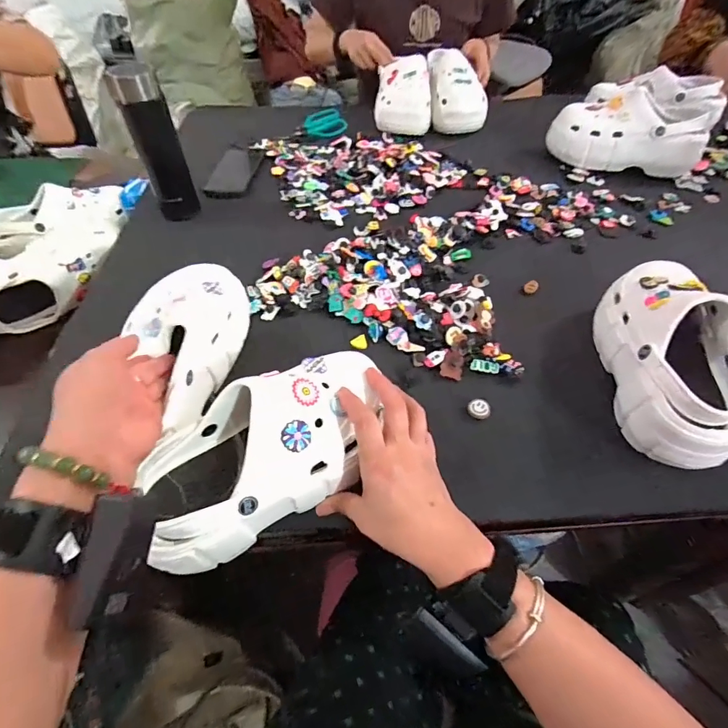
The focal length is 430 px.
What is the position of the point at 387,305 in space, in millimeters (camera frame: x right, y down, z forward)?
(30, -76, 554)

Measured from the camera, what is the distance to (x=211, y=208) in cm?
72.3

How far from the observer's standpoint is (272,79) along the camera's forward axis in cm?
224.5

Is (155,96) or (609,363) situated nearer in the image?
(609,363)

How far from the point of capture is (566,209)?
695 mm

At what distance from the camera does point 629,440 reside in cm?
43.1

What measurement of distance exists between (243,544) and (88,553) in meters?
0.142

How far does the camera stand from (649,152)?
73.7 centimetres

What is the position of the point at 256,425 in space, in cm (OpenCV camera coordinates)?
(-8.8, 5.0, 34.9)

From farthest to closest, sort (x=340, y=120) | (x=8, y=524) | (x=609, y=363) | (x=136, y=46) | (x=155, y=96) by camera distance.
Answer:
(x=136, y=46), (x=340, y=120), (x=155, y=96), (x=609, y=363), (x=8, y=524)

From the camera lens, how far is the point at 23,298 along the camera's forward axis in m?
0.649

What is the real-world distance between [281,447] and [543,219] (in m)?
0.572

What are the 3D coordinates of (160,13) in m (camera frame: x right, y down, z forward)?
(-0.884, -1.526, 1.853)

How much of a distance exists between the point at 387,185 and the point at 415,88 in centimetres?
27.3

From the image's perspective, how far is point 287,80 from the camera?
7.379 feet

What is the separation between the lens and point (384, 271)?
583mm

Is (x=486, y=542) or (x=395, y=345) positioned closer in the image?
(x=486, y=542)

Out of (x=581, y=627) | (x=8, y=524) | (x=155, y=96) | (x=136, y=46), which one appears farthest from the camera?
(x=136, y=46)

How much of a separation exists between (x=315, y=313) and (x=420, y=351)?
0.504 feet

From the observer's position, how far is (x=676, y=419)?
15.10 inches

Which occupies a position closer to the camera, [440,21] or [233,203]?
[233,203]

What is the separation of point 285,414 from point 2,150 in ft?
4.266

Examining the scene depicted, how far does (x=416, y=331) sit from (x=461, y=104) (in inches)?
23.08
